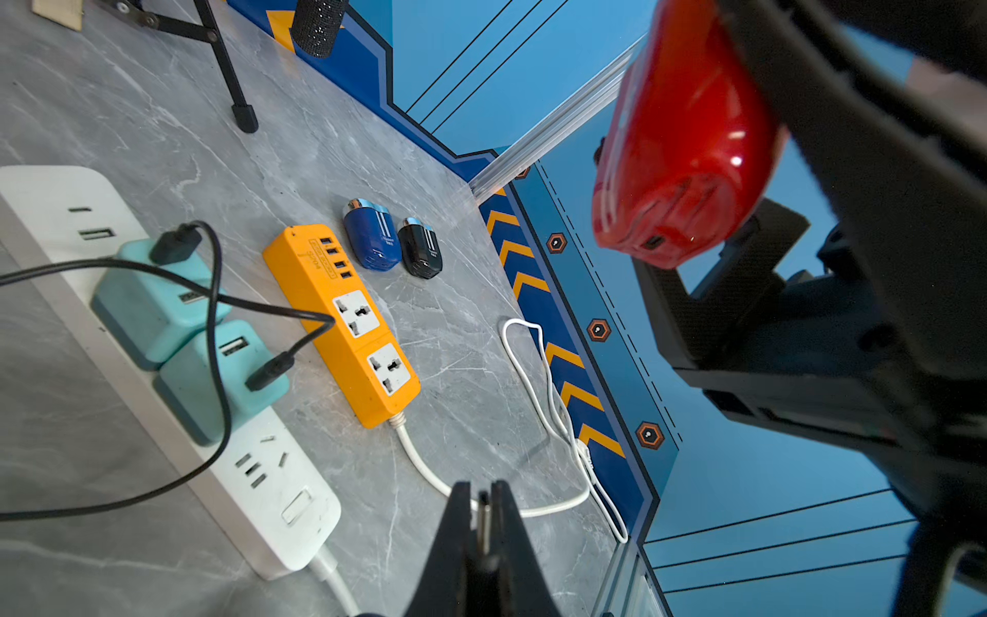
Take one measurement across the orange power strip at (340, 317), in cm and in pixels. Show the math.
Real size ≈ 15.7 cm
Opposite edges: (288, 228), (397, 413)
Apparent size = sqrt((397 - 288)^2 + (413 - 228)^2) = 215 px
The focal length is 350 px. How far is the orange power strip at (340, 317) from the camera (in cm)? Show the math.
Distance from the camera = focal length * real size / apparent size = 350 * 15.7 / 215 = 25.6 cm
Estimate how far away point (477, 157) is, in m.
0.790
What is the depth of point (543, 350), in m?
0.686
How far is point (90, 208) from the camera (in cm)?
17.3
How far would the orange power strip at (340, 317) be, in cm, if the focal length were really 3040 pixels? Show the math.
Distance from the camera = focal length * real size / apparent size = 3040 * 15.7 / 215 = 222.0 cm
